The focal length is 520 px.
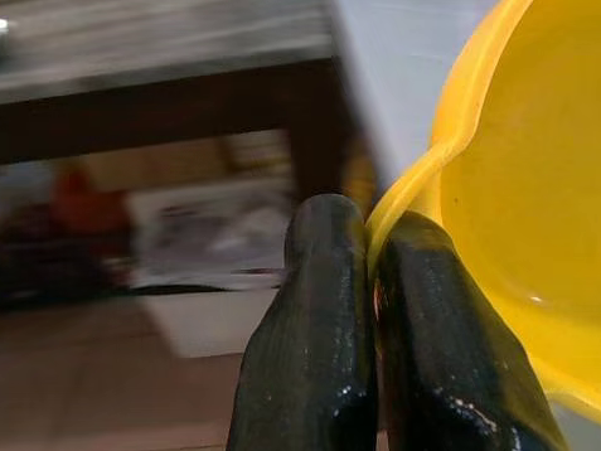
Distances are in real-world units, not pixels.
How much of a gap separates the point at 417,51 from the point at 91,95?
306mm

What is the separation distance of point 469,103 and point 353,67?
0.329 meters

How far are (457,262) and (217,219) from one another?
963mm

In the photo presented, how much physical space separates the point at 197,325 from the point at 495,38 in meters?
1.003

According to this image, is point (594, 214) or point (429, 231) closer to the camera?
point (429, 231)

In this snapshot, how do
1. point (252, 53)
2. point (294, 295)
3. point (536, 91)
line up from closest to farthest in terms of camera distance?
point (294, 295), point (536, 91), point (252, 53)

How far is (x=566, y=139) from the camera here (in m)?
0.140

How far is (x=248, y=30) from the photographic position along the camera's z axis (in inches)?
20.10

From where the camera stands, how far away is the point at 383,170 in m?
0.271

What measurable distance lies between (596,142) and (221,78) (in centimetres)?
39.2

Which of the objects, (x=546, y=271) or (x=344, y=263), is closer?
(x=344, y=263)

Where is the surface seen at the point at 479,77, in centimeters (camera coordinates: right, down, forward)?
(3.1, -2.6, 8.5)

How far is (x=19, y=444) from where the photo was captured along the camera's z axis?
1.018 metres

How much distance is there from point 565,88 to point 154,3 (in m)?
0.697

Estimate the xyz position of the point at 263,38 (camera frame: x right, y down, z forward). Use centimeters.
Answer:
(-3.5, -18.0, 48.4)

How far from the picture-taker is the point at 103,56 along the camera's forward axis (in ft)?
1.694

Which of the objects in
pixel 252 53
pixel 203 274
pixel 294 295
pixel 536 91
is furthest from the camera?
pixel 203 274

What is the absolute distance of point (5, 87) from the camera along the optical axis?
488mm

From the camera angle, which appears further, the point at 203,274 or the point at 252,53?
the point at 203,274

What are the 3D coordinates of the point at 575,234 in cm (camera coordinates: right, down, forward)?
(8.0, 0.3, 14.5)

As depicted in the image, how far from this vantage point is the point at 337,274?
7.1 cm

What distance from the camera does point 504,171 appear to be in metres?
0.140

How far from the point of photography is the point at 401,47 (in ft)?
1.337
